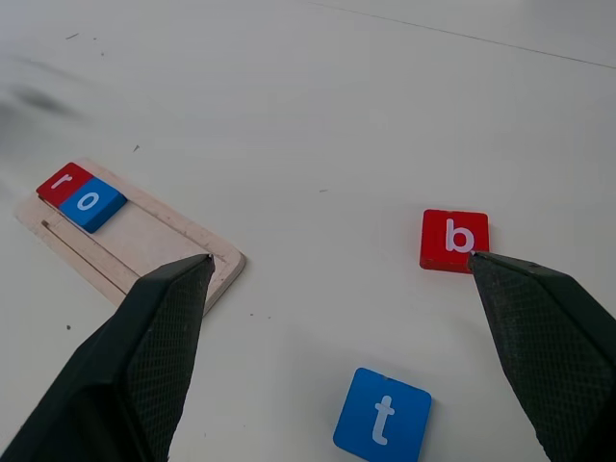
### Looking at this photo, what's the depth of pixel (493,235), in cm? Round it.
Pixel (493,235) sits about 20 cm away.

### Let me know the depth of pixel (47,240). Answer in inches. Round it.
10 in from the camera.

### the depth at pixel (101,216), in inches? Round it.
The camera is 10 in from pixel (101,216).

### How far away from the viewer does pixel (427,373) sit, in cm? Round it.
That's 16 cm.

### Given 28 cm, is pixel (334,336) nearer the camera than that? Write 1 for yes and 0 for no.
1

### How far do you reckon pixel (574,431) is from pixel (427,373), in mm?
102 mm

